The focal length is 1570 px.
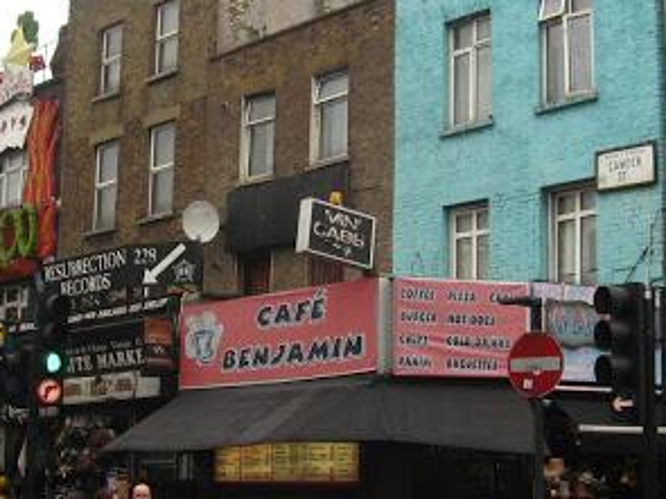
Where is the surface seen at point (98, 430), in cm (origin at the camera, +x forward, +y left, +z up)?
(2207, 325, -249)

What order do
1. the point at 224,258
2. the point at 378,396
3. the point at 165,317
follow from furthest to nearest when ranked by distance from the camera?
1. the point at 224,258
2. the point at 165,317
3. the point at 378,396

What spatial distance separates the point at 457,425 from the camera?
1717 centimetres

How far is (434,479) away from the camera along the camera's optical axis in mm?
18622

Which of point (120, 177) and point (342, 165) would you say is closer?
point (342, 165)

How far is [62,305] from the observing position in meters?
17.4

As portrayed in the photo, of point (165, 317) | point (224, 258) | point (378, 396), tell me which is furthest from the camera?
point (224, 258)

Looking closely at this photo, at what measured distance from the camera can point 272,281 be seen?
2540 cm

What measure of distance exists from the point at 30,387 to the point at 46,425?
2.82 m

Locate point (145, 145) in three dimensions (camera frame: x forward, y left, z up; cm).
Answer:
(2897, 344, 191)

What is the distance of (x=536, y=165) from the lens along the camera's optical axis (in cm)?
2152

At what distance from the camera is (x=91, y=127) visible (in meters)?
30.5

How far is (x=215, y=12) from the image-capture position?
27.9 metres

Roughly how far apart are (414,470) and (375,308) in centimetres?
197

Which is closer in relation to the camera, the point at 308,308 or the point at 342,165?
the point at 308,308

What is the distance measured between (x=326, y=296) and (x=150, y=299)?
14.3 ft

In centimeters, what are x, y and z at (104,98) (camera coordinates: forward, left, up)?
(3019, 436, 290)

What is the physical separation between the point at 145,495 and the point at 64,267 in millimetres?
10694

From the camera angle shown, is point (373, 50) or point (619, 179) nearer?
point (619, 179)

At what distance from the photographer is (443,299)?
724 inches

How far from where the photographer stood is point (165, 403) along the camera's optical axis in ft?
71.8

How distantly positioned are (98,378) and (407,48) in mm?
6684

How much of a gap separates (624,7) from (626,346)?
8.72 metres
